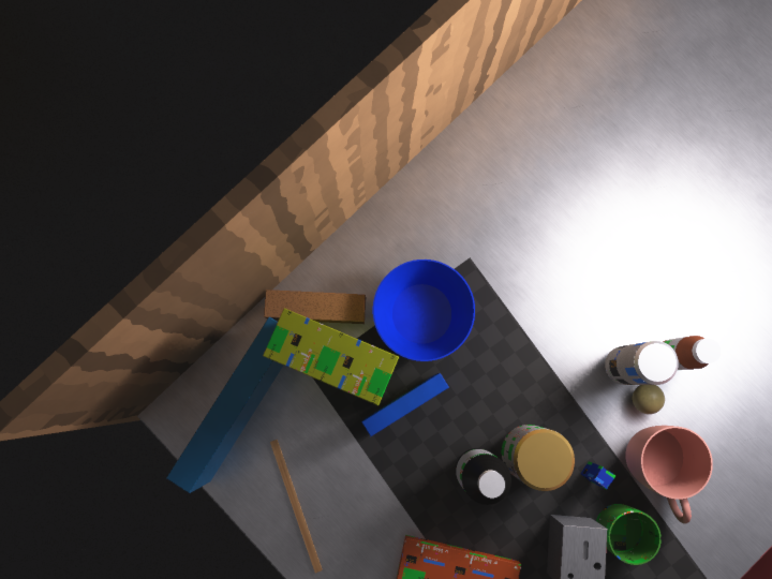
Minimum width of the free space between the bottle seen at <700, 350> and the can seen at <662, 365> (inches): 0.7 inches
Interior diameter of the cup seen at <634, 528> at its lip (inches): 2.4 inches
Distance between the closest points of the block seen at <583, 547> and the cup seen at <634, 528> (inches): 0.2 inches
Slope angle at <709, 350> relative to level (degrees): 0°
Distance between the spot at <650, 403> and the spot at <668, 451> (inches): 3.2 inches
